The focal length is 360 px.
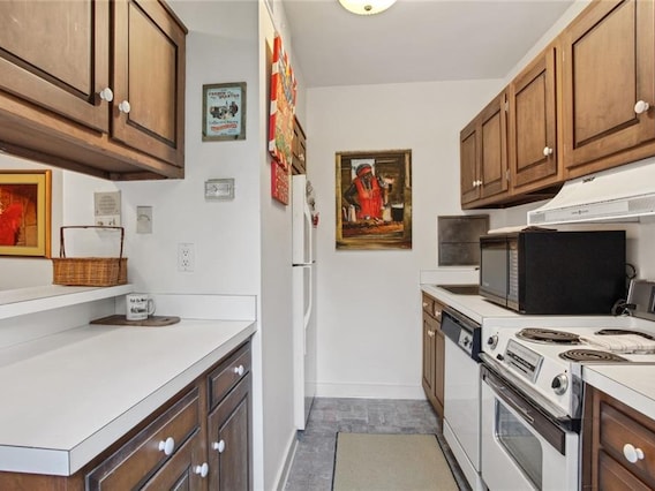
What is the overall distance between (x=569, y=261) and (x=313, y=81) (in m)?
2.32

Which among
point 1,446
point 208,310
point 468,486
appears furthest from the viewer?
point 468,486

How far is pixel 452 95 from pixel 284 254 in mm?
2140

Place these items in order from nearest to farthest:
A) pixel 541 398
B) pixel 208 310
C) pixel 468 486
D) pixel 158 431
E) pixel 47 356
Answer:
pixel 158 431 < pixel 47 356 < pixel 541 398 < pixel 208 310 < pixel 468 486

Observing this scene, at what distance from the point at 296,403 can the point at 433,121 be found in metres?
2.48

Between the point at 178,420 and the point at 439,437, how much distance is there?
2.08m

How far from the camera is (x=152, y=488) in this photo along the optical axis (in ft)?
2.59

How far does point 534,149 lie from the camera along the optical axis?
6.40ft

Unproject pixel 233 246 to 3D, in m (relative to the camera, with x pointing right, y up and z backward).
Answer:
(-0.40, 0.00, -1.52)

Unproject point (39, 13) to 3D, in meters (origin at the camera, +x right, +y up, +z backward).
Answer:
(-0.70, 0.56, -0.84)

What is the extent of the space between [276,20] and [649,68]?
1.61m

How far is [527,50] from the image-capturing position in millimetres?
2646

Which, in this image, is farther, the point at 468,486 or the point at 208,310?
the point at 468,486

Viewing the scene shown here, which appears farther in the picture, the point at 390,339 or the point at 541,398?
the point at 390,339

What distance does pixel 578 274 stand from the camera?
5.60ft

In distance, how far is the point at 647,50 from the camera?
128cm

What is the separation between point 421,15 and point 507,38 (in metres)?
0.71

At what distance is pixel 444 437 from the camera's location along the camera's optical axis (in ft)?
7.81

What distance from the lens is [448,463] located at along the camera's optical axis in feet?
7.08

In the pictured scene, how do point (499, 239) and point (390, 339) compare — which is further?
point (390, 339)

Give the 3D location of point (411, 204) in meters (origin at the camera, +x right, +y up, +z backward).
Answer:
(0.71, 0.35, -3.10)

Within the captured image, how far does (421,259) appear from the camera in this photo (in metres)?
3.09

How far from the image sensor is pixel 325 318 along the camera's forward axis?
10.3 feet
